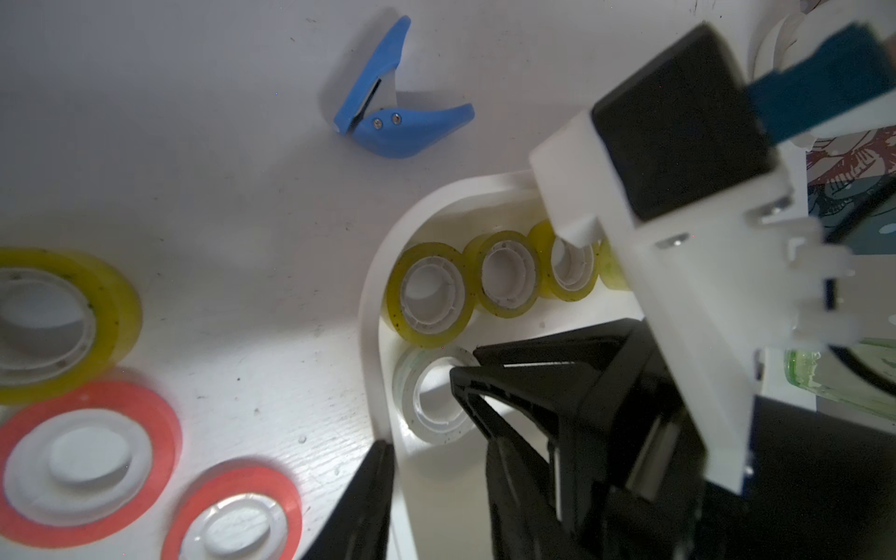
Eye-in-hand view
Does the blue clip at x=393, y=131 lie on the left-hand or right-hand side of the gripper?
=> left
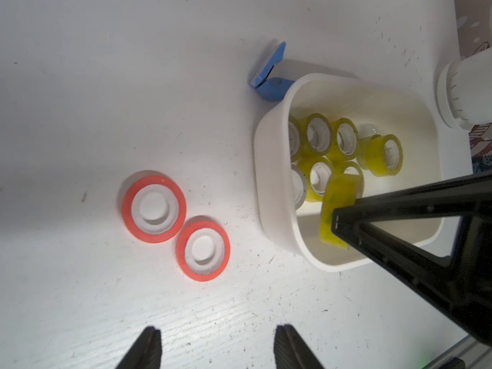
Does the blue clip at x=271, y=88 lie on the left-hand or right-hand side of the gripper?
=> right
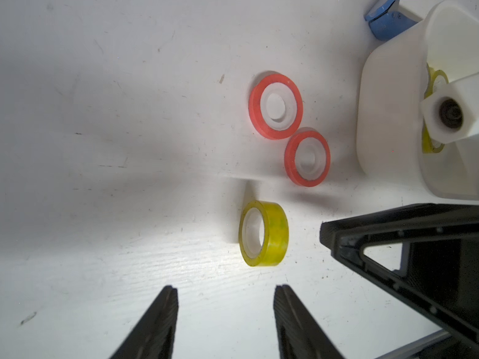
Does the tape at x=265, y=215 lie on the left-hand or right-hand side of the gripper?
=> right
